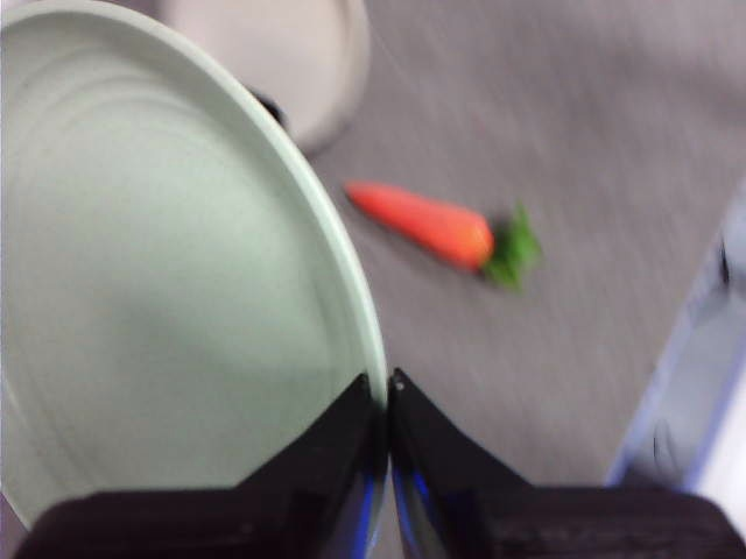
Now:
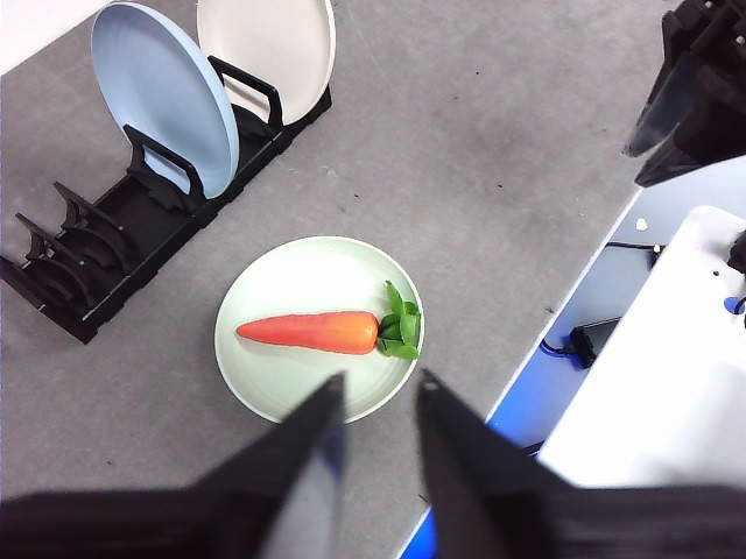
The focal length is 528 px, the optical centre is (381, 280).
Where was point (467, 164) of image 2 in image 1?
[520, 188]
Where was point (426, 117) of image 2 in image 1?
[460, 126]
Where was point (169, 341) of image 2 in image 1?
hidden
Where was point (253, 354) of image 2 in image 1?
hidden
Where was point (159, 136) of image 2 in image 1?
hidden
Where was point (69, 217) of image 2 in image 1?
hidden
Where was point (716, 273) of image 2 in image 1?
out of view
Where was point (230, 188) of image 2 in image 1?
hidden
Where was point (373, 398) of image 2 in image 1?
hidden
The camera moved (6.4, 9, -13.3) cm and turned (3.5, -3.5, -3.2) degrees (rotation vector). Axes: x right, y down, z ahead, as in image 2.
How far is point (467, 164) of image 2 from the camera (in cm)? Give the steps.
In image 1: (520, 188)
Lens distortion: small
Without the rotation = (520, 188) rotated by (-3.5, 3.5, 3.2) degrees = (558, 228)
Parallax in x = 558 - 467 = 91 px
Pixels from centre = 558 - 381 = 177 px
Depth = (focal length · move right - pixels from centre · move ahead) / parallax = (528 · 6.4 - 177 · (-13.3)) / 91 = (3379.2 - (-2354.1)) / 91 = 5733.3 / 91 = 63.0 cm
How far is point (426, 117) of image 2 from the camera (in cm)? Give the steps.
In image 1: (460, 126)
Lens distortion: small
Without the rotation = (460, 126) rotated by (-3.5, 3.5, 3.2) degrees = (499, 164)
Parallax in x = 499 - 426 = 73 px
Pixels from centre = 499 - 381 = 118 px
Depth = (focal length · move right - pixels from centre · move ahead) / parallax = (528 · 6.4 - 118 · (-13.3)) / 73 = (3379.2 - (-1569.4)) / 73 = 4948.6 / 73 = 67.8 cm
